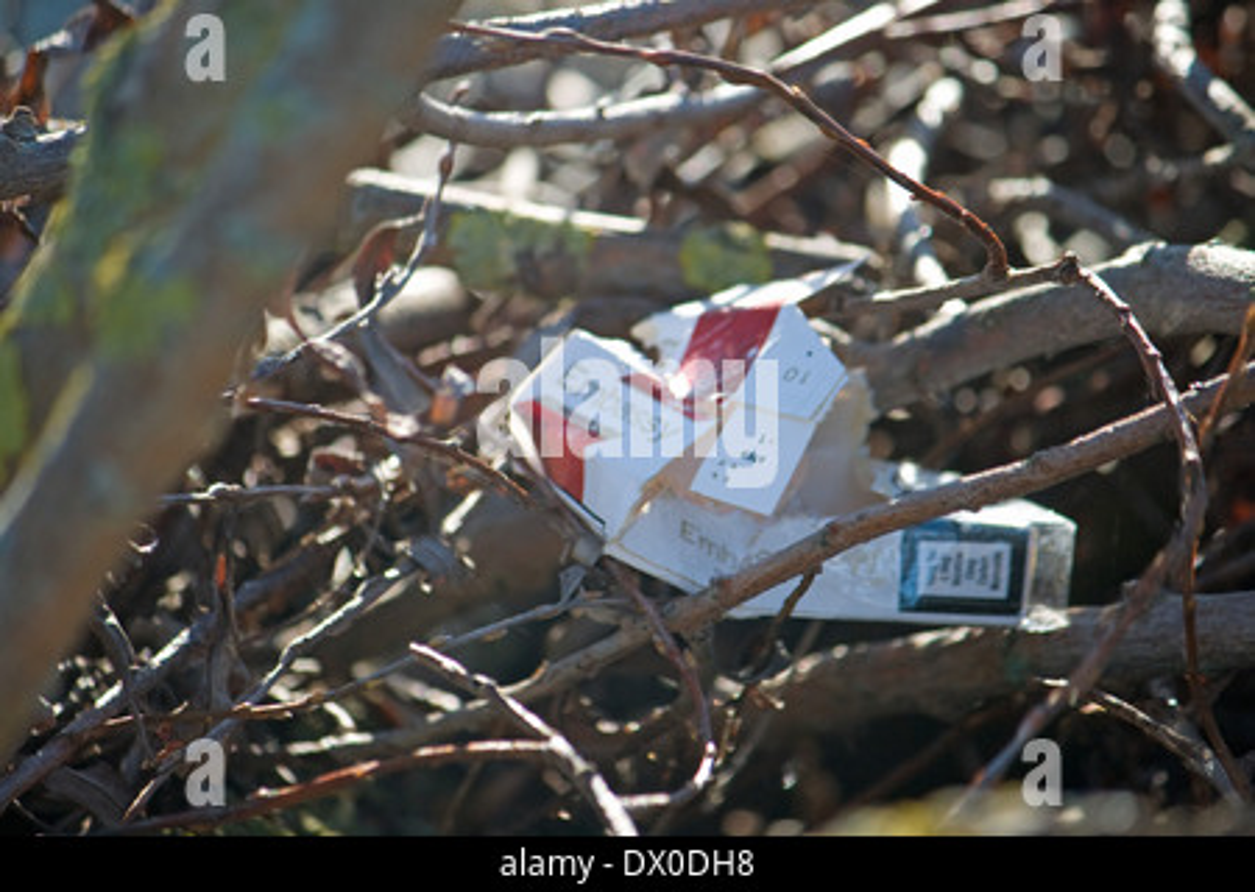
Is the width of the white cardboard seen at (762, 466) above 50mm? Answer yes or no.

Yes.

The white cardboard seen at (762, 466) — real length? Answer in millimetres. Tell me briefly.

It's about 135mm long.

Estimate the distance that separates the white cardboard seen at (762, 466) and the brown twig seen at (790, 98). Answer in millimetres. Tell me briefly.

About 86mm.

